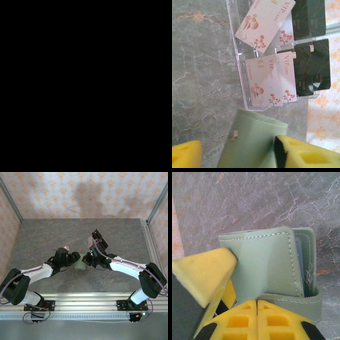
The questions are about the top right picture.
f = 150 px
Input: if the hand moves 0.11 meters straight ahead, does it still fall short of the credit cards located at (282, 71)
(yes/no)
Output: Yes
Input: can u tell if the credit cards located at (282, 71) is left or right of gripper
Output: Right
